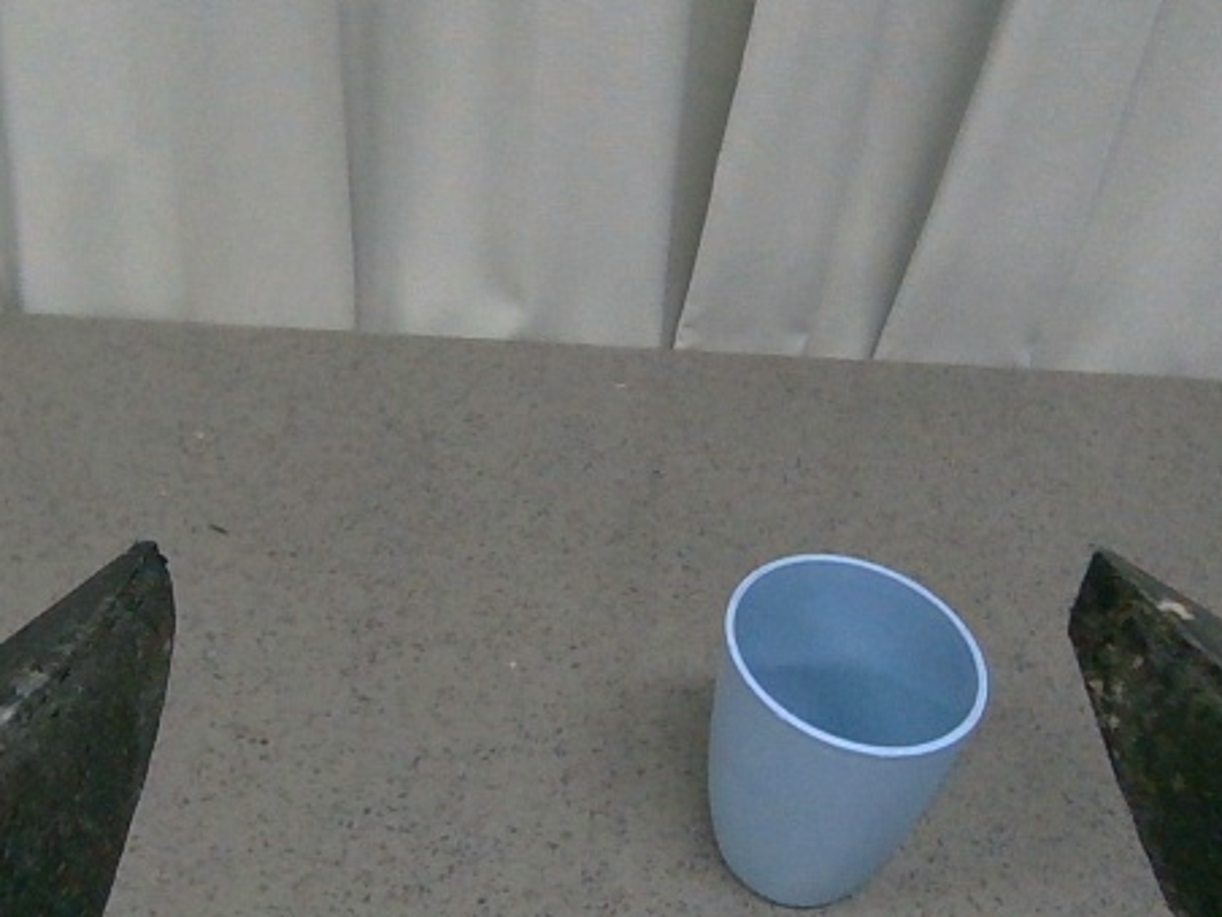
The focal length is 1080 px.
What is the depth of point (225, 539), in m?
0.497
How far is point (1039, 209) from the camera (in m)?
0.598
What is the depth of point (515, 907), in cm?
35.9
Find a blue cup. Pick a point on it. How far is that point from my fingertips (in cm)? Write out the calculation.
Where the fingertips would meet: pixel (609, 614), depth ≈ 10.2 cm
Blue cup: pixel (850, 693), depth ≈ 38.1 cm
Ahead = object depth - fingertip depth = 38.1 - 10.2 = 27.9 cm
Right of the fingertips ≈ 11.0 cm
Down from the fingertips ≈ 8.7 cm
Distance = √(ahead² + right² + down²) = √(27.9² + 11.0² + 8.7²) = 31.2 cm
